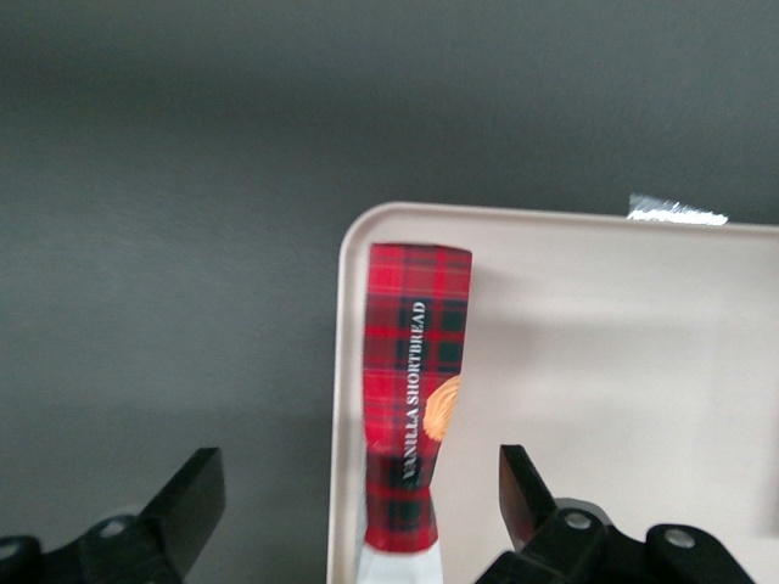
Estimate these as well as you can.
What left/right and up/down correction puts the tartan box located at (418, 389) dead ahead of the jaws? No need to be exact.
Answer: 2 centimeters right and 2 centimeters up to line up with the tartan box located at (418, 389).
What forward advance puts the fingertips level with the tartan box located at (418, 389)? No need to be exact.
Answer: About 2 centimeters, forward only.
